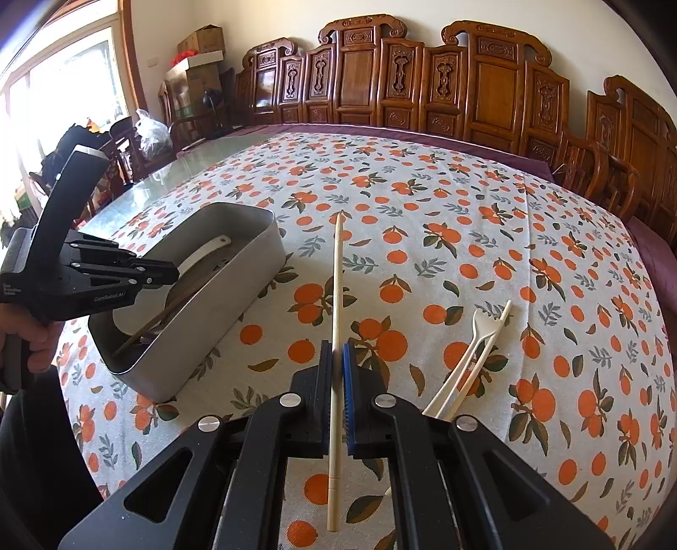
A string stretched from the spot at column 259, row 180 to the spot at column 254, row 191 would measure 5 cm.
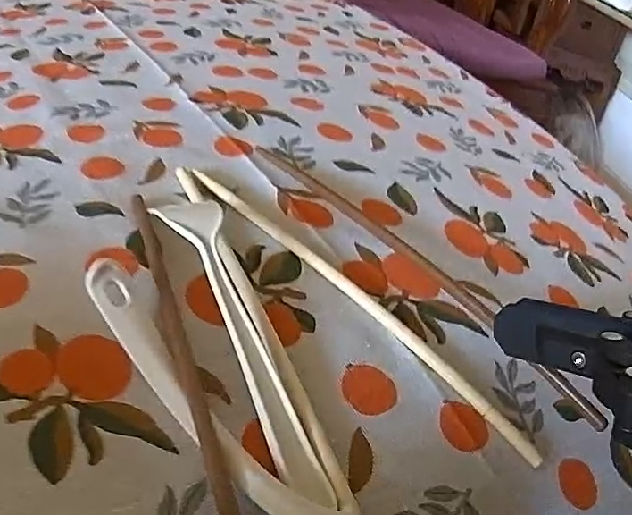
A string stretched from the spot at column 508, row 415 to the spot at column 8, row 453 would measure 18 cm.
